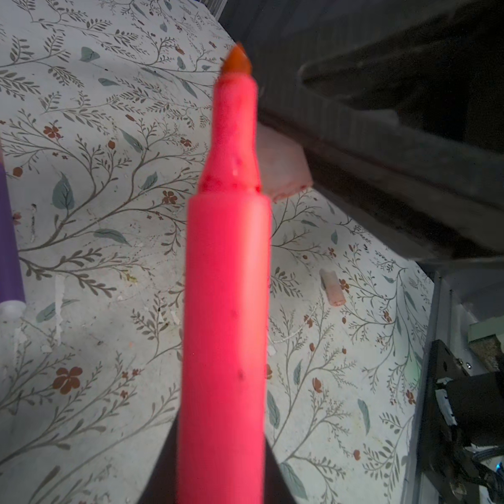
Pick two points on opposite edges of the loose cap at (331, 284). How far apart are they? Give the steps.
True span: about 4.3 cm
Edge pixels: (327, 269), (339, 306)
Span in pixels = sqrt((339 - 327)^2 + (306 - 269)^2) = 39 px
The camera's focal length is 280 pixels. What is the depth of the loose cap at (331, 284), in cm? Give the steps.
Depth = focal length * true span / span in pixels = 280 * 4.3 / 39 = 30.9 cm
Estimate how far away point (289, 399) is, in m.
0.226
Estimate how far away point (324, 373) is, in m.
0.260
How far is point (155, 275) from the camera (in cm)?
21.6
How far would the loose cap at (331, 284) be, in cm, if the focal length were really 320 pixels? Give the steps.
Depth = focal length * true span / span in pixels = 320 * 4.3 / 39 = 35.3 cm
